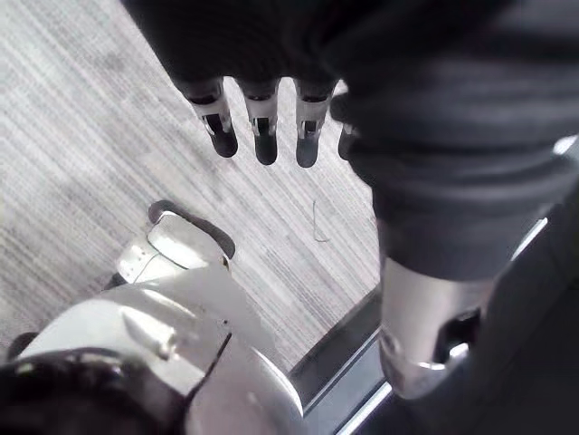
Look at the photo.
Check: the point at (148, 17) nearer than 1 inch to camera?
Nope
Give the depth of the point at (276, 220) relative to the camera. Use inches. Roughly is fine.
24 inches
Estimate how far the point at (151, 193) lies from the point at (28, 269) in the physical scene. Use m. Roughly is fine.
0.25 metres
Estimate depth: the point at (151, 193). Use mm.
533 millimetres
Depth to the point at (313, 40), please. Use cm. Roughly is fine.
6 centimetres
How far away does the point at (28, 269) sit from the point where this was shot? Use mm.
494 millimetres
